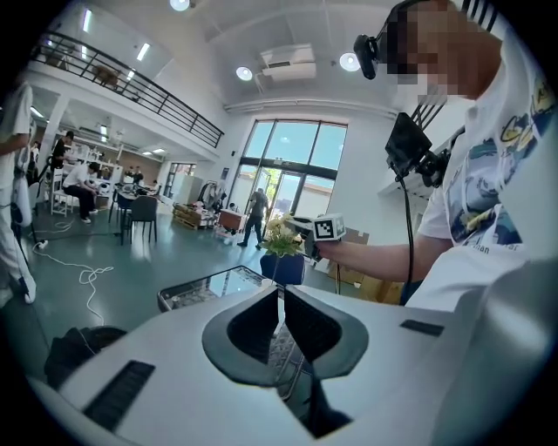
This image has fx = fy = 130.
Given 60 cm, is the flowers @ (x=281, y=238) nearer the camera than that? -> Yes
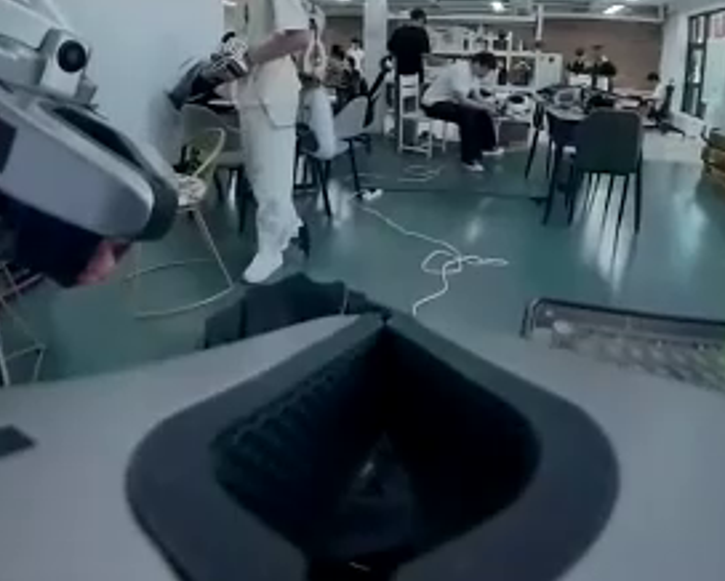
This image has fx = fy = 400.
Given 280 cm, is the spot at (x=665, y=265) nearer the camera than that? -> Yes
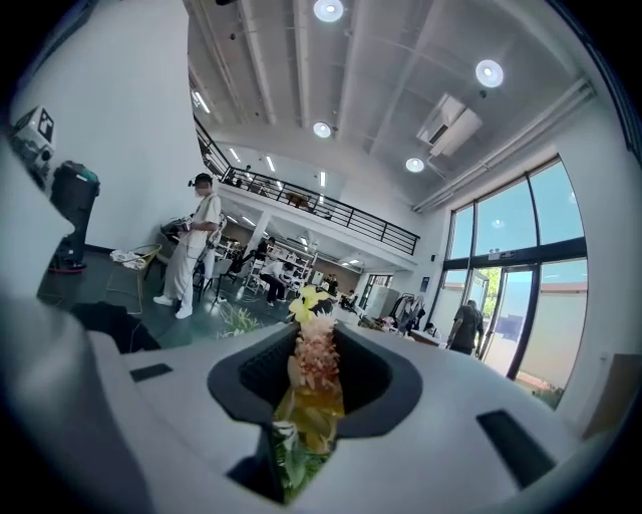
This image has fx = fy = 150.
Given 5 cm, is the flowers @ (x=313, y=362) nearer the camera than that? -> No
